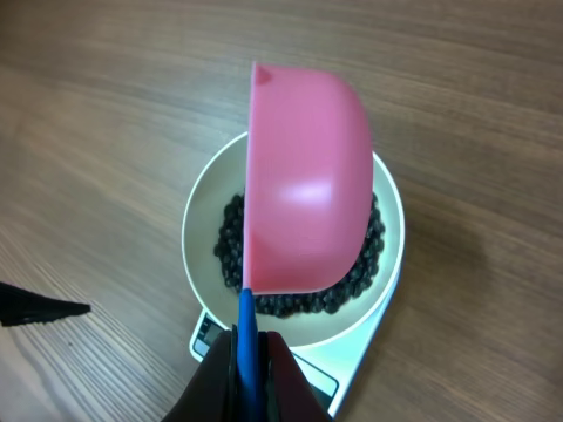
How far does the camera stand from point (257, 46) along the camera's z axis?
17.25 inches

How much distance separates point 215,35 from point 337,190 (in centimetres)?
42.4

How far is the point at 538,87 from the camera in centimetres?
33.3

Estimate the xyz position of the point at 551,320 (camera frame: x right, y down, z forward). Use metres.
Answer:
(0.203, 0.083, 0.301)

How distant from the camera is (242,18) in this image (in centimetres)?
45.4

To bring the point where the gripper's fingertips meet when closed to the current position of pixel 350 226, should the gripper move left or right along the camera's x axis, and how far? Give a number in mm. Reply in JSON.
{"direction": "right", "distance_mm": 27}

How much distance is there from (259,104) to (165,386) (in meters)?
0.383

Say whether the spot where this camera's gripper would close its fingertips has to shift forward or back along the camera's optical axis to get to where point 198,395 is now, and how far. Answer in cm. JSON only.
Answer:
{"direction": "back", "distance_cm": 3.3}

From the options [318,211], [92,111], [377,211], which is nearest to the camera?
[318,211]

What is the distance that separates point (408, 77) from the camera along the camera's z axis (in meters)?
0.372

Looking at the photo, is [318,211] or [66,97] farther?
[66,97]

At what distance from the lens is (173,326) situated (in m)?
0.409

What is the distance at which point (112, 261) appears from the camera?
0.454m

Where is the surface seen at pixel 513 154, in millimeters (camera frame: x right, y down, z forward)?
(192, -47, 330)

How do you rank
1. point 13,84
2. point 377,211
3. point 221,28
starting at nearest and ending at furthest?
point 377,211
point 221,28
point 13,84

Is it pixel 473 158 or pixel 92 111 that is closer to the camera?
pixel 473 158

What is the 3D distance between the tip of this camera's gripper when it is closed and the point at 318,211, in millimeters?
41

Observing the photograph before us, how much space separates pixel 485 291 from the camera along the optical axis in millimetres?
318

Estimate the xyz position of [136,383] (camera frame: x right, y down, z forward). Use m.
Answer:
(-0.162, 0.194, 0.413)

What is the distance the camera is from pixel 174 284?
1.371 ft

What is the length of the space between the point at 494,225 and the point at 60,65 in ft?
2.019

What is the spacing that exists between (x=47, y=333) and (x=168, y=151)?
0.287 m

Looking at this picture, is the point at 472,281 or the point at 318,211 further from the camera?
the point at 472,281

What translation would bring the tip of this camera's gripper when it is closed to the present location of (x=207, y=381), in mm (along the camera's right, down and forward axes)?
(-5, -5, -29)

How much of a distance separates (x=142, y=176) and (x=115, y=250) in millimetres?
98

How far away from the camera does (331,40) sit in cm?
40.7

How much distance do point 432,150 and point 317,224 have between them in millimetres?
281
